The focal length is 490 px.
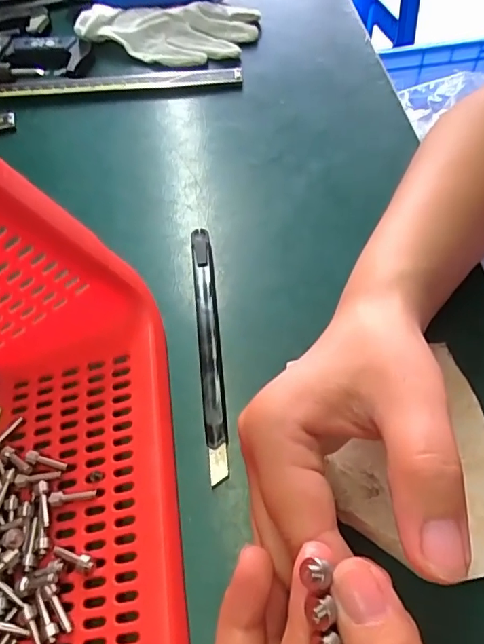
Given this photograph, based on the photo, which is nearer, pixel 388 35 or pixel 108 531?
pixel 108 531

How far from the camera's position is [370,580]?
0.138 meters

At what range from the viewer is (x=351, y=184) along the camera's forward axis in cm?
33.4

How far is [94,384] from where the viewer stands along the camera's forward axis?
10.25 inches

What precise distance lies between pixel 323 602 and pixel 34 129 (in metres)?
0.386

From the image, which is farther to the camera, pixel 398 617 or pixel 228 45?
pixel 228 45

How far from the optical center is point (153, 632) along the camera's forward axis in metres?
0.201

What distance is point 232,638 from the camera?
162 millimetres

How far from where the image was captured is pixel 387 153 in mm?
345

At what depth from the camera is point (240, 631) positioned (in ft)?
0.535

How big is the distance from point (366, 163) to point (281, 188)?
63mm

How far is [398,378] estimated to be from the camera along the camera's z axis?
0.159m

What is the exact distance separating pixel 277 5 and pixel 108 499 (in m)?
0.443

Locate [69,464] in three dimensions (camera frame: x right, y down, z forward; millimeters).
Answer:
(-86, 71, 242)

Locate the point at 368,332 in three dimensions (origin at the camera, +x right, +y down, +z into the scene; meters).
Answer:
(0.046, 0.004, 0.179)

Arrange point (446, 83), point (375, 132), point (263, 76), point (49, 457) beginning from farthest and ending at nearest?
point (446, 83) > point (263, 76) > point (375, 132) > point (49, 457)

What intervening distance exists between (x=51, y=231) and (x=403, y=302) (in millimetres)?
155

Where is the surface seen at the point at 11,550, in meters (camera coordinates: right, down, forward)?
(-0.101, 0.100, 0.215)

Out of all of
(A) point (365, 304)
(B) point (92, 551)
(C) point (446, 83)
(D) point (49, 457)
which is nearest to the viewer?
(A) point (365, 304)

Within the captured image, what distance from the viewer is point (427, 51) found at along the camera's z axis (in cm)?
75.5

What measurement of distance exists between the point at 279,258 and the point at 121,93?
0.664 feet

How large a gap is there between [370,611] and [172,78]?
386 mm

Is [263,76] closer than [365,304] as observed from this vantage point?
No
